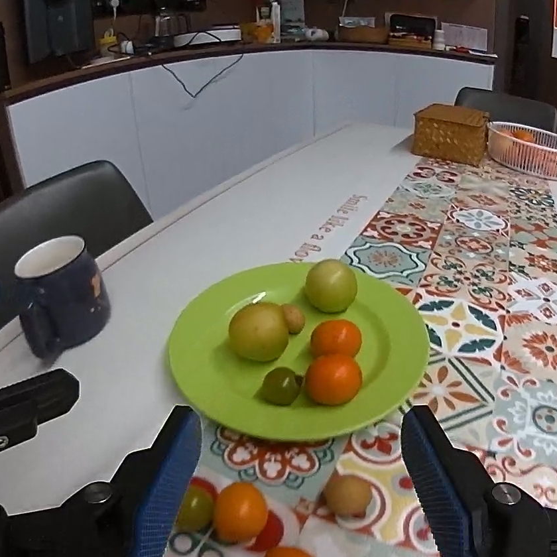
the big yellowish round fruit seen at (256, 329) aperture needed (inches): 1.9
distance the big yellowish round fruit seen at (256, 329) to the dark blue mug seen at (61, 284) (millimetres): 187
